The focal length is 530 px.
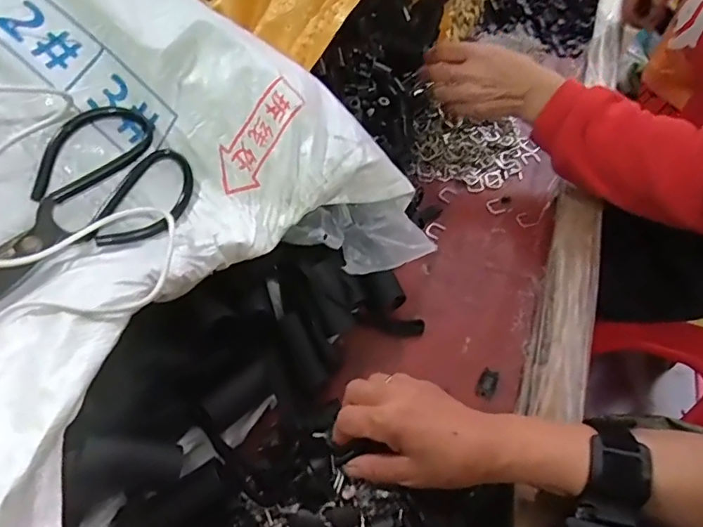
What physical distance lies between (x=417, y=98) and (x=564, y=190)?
0.20m

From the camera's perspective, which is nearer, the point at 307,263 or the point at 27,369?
the point at 27,369

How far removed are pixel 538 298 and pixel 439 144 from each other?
8.64 inches

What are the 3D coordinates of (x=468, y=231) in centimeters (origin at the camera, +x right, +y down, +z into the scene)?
(12.3, -3.4, 55.1)

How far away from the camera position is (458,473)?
33.2 centimetres

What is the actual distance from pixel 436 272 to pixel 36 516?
14.33 inches

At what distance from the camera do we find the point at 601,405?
123.4 centimetres

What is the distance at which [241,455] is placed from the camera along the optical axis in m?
0.39

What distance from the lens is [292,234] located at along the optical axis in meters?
0.42

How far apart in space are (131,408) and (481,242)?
360mm

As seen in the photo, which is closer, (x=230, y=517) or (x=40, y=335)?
(x=40, y=335)

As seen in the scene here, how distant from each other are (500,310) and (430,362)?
0.09 meters

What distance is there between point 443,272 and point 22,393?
360 millimetres

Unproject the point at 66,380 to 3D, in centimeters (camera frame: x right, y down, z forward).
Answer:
(-14.7, 6.0, 27.2)

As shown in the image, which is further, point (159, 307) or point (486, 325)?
point (486, 325)

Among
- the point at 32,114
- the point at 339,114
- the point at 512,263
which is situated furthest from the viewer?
the point at 512,263

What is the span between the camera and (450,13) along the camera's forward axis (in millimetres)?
724

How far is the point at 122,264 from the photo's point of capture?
1.128ft

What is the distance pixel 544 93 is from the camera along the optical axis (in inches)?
20.65

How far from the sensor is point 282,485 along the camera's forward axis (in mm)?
376

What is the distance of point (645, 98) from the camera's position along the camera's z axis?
2.141 ft

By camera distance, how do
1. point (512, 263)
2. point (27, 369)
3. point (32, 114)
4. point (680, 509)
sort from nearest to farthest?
1. point (27, 369)
2. point (680, 509)
3. point (32, 114)
4. point (512, 263)

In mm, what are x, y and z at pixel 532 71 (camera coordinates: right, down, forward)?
(181, -192, 523)
